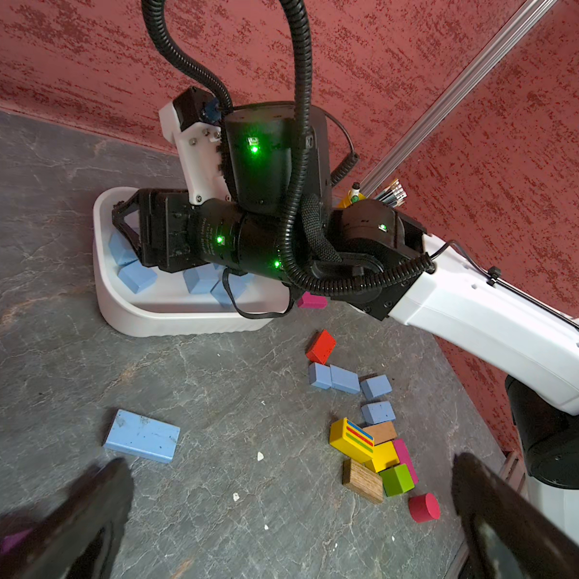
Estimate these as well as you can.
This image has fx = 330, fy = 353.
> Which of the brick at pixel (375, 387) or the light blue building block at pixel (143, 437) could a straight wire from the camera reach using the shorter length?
The light blue building block
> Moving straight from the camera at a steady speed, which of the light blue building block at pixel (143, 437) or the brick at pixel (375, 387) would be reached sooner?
The light blue building block
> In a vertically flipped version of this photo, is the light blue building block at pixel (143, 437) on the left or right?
Left
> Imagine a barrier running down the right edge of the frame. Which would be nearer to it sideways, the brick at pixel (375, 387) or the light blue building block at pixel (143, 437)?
The brick
